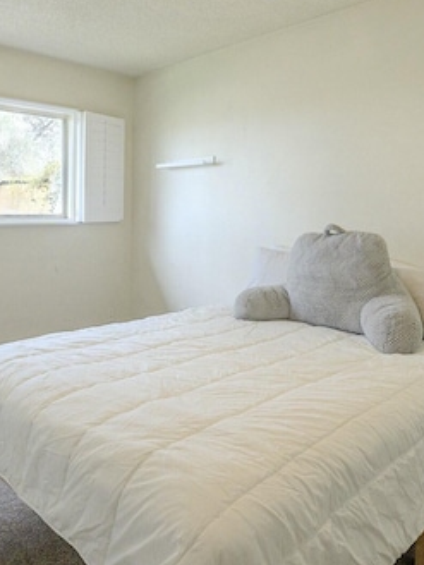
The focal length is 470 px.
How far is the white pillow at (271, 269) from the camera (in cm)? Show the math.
Edges: (248, 286), (289, 250)
True span: about 32.6 cm
Span in the image = sqrt((289 - 248)^2 + (286 - 250)^2) = 55 px
Distance = focal length * true span / span in the image = 470 * 32.6 / 55 = 278.6 cm
